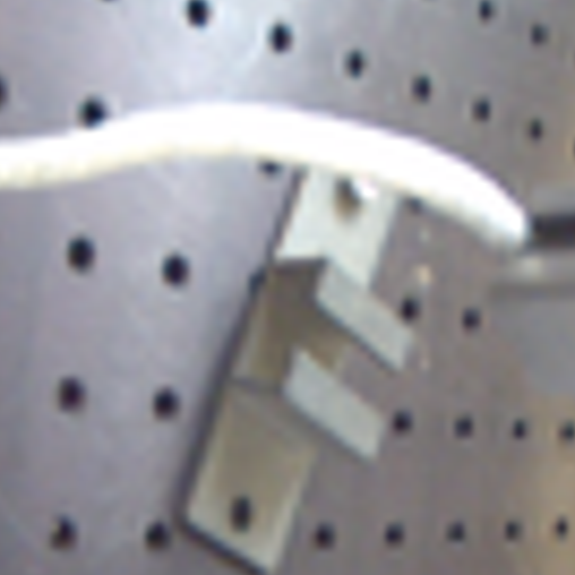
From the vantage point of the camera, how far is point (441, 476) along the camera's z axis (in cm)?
26.8

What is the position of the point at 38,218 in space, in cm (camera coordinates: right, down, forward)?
(-5.7, -1.2, 20.1)

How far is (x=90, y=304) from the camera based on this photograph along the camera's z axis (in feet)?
0.68

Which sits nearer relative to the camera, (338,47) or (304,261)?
(304,261)

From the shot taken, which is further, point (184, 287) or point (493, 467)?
point (493, 467)

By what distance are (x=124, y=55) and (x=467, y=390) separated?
13.0 centimetres

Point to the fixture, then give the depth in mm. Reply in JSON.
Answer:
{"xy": [313, 390], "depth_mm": 207}

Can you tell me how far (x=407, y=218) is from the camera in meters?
0.26

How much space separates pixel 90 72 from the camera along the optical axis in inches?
8.19

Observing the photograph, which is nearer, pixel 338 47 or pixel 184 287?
pixel 184 287

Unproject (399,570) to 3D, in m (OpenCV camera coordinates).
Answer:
(0.032, 0.063, 0.259)

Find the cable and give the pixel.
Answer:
(81, 150)

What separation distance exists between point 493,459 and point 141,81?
143mm

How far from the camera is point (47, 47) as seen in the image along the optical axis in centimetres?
20.2

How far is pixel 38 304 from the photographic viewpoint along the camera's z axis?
0.20 meters

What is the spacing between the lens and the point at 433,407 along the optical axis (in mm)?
266

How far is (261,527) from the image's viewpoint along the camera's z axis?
0.753 ft

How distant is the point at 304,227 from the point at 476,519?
0.309 ft

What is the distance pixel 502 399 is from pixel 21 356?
0.505ft
